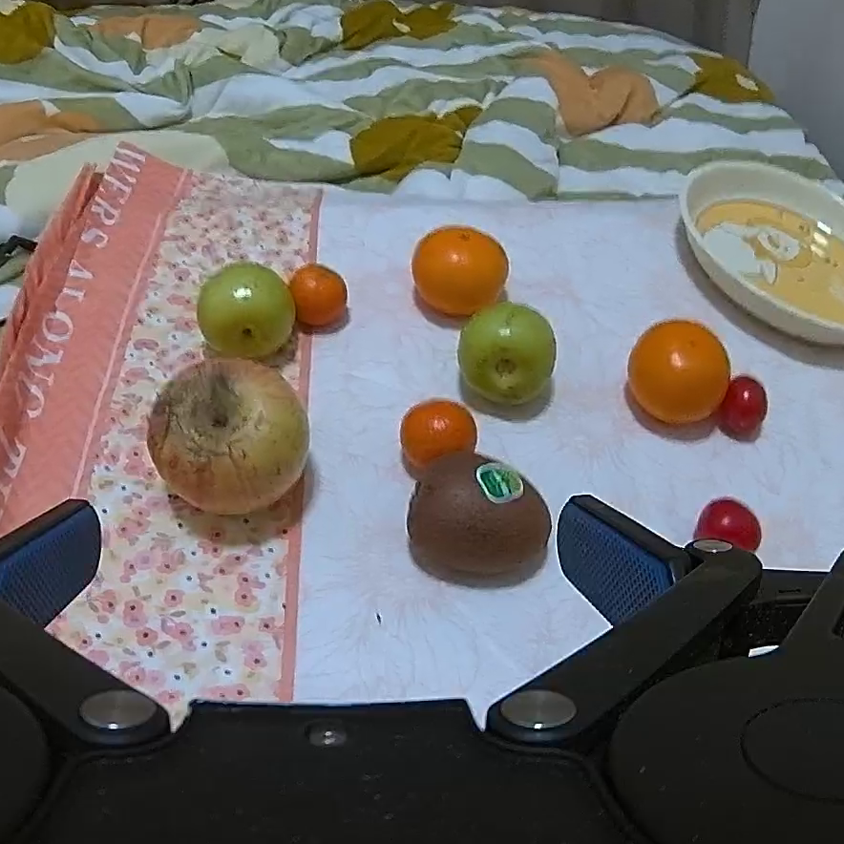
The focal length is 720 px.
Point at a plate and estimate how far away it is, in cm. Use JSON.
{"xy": [797, 257], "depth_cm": 46.5}
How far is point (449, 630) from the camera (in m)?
0.29
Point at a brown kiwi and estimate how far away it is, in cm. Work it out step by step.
Pixel: (474, 515)
Edges: (474, 575), (485, 455)
Size in the image = sqrt((485 - 474)**2 + (575 - 455)**2) = 121 px
Real size ~ 5.3 cm
Distance = focal length * real size / size in the image = 720 * 5.3 / 121 = 31.5 cm
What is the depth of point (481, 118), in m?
0.92
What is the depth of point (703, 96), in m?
1.07
